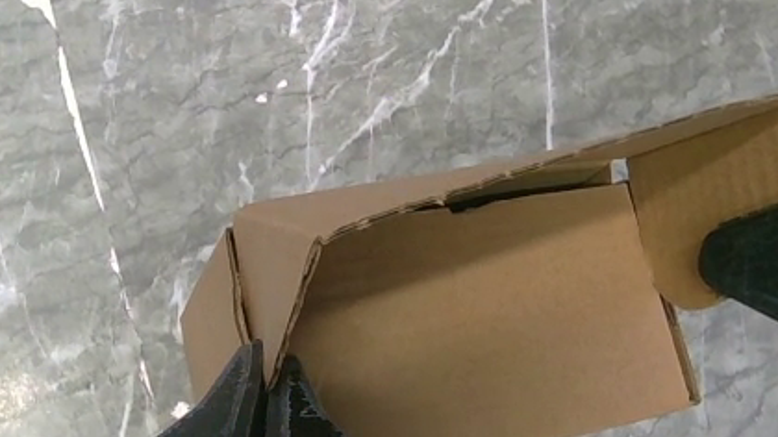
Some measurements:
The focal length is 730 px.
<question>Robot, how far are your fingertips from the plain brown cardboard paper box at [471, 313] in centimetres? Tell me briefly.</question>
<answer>approx 4.9 centimeters</answer>
